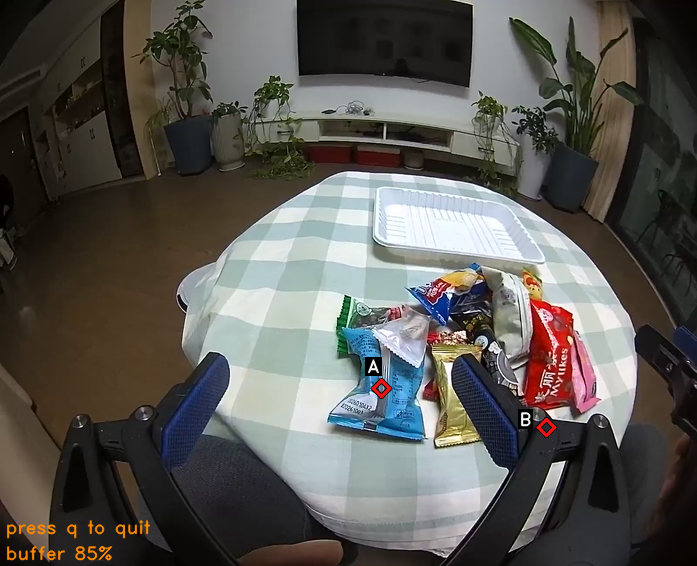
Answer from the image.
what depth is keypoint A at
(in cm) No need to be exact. 19 centimeters.
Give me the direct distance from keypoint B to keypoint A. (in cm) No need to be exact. 14 centimeters.
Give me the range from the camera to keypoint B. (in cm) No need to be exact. 5 centimeters.
